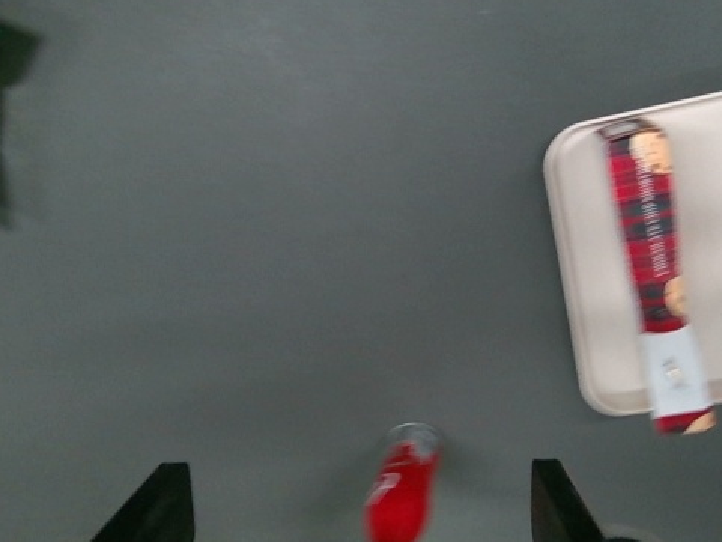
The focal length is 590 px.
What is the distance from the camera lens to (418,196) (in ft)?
1.69

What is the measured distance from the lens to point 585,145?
46.7 centimetres

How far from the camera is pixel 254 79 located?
20.51 inches

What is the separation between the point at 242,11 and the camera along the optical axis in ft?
1.66

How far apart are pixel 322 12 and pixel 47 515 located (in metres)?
0.67

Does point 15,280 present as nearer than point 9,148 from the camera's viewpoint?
No

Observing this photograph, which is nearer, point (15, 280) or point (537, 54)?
point (537, 54)

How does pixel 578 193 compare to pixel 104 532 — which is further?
pixel 578 193

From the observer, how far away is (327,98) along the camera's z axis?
1.675 ft

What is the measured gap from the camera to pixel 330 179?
1.737ft

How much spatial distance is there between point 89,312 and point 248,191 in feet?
0.76

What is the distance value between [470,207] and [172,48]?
30.0 cm

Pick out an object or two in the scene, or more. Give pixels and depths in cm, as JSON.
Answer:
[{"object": "red bottle", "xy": [399, 511], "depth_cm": 44.6}]

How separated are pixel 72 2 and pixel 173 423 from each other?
42.5 cm

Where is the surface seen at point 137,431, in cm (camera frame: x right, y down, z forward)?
(-24.7, 17.9, 66.3)

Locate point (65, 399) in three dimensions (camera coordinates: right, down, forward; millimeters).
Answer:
(-331, 145, 675)

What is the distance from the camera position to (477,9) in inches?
18.16

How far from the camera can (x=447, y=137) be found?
1.621 ft
